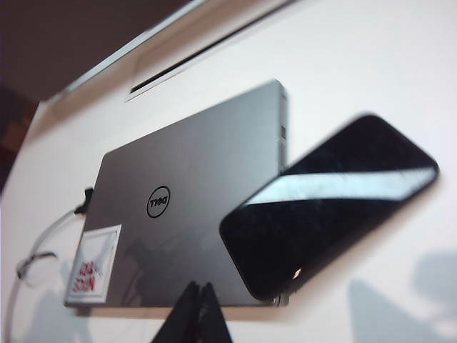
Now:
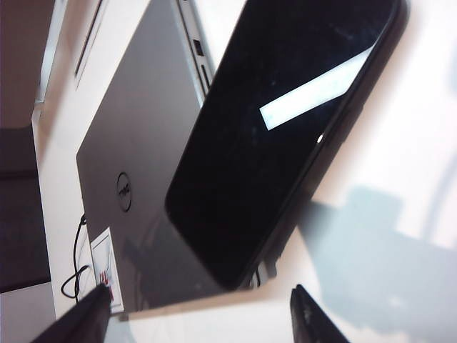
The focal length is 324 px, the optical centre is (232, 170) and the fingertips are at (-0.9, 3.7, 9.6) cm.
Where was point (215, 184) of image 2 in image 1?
[274, 224]
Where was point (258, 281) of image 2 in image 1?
[279, 301]
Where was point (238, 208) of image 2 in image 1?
[289, 245]
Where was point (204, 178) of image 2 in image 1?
[265, 217]
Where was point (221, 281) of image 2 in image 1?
[254, 291]
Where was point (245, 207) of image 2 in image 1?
[295, 246]
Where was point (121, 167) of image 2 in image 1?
[165, 182]
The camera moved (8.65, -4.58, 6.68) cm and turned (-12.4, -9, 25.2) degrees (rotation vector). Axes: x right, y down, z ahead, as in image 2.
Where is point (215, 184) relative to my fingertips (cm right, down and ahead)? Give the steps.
Match in image 1: (274, 224)
Lens distortion: small
Corrected for the turn = (274, 224) rotated by (12.4, 9, -25.2) degrees = (330, 121)
Disparity in x = 330 − 215 = 115 px
Pixels from centre = 330 − 232 = 98 px
Depth = (focal length × move right − pixels from centre × move ahead) ÷ disparity = (324 × 8.65 − 98 × 6.68) ÷ 115 = (2802.6 − 654.64) ÷ 115 = 2147.96 ÷ 115 = 18.7 cm
Right of the camera = (x − centre x) × depth ÷ focal length = (215 − 232) × 18.7 ÷ 324 = -1.0 cm
Down from the camera = (y − centre y) × depth ÷ focal length = (184 − 170) × 18.7 ÷ 324 = 0.8 cm
From the fingertips = (right, down, depth) − fingertips = (-1.0, 0.8, 18.7) − (-0.9, 3.7, 9.6) = (-0.1, -2.9, 9.1) cm
Between the fingers? no
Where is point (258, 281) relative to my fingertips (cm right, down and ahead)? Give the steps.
Match in image 1: (279, 301)
Lens distortion: small
Corrected for the turn = (279, 301) rotated by (12.4, 9, -25.2) degrees = (364, 188)
Disparity in x = 364 − 258 = 106 px
Pixels from centre = 364 − 232 = 132 px
Depth = (focal length × move right − pixels from centre × move ahead) ÷ disparity = (324 × 8.65 − 132 × 6.68) ÷ 106 = (2802.6 − 881.76) ÷ 106 = 1920.84 ÷ 106 = 18.1 cm
Right of the camera = (x − centre x) × depth ÷ focal length = (258 − 232) × 18.1 ÷ 324 = 1.5 cm
Down from the camera = (y − centre y) × depth ÷ focal length = (281 − 170) × 18.1 ÷ 324 = 6.2 cm
From the fingertips = (right, down, depth) − fingertips = (1.5, 6.2, 18.1) − (-0.9, 3.7, 9.6) = (2.4, 2.5, 8.5) cm
Between the fingers? no
